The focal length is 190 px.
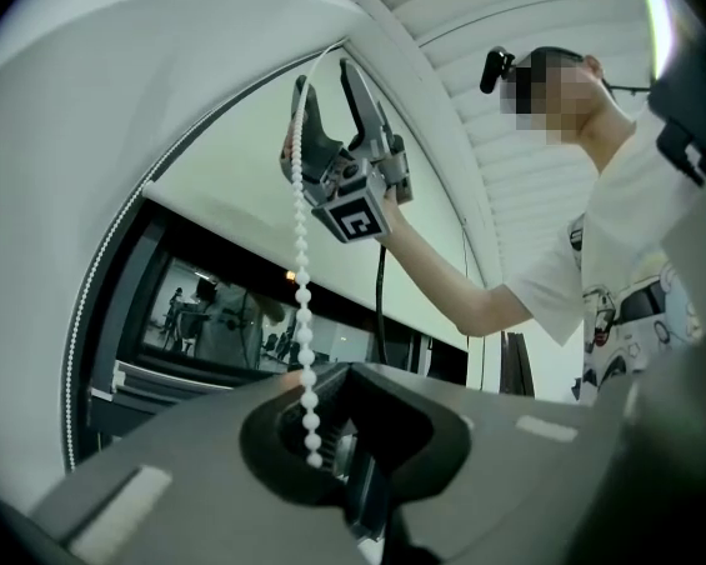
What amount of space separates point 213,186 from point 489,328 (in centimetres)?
47.7

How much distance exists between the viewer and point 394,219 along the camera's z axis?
0.764 ft

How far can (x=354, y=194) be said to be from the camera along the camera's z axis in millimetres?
165

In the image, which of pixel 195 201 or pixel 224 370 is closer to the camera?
pixel 195 201

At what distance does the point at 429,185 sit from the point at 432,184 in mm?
107

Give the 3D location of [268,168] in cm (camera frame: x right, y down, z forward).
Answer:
(-13.4, -18.0, 25.3)

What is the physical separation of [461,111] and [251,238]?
5.275ft

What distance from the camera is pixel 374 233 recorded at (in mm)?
194

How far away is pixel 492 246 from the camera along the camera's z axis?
1867 mm

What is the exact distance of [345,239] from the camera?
8.41 inches

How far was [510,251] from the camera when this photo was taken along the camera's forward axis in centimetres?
210.8

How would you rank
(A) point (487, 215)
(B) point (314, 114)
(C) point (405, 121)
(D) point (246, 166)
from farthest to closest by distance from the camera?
1. (A) point (487, 215)
2. (C) point (405, 121)
3. (D) point (246, 166)
4. (B) point (314, 114)

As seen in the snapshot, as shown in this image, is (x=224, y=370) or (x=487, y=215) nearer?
(x=224, y=370)

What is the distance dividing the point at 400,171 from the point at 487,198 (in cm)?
198.9

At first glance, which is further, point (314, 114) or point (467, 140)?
point (467, 140)

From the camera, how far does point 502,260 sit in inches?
90.94

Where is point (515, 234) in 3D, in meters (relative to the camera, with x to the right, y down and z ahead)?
(1.964, -0.560, 1.828)

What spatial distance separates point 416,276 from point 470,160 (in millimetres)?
1458

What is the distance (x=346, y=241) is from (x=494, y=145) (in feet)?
5.728

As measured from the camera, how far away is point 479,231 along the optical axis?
1.616 meters

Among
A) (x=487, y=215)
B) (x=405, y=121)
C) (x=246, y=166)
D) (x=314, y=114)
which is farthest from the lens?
(x=487, y=215)

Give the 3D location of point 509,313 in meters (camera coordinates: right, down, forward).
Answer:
(0.264, 0.054, 0.266)

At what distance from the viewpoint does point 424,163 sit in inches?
38.71
